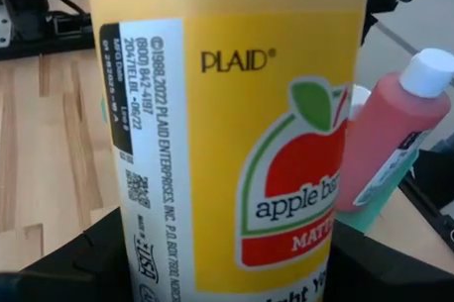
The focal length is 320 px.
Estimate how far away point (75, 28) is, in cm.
49.7
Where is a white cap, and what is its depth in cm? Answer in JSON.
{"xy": [431, 72], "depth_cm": 20.5}
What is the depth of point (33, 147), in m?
0.36
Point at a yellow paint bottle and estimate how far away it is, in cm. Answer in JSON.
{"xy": [226, 140], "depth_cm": 4.9}
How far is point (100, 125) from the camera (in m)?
0.38
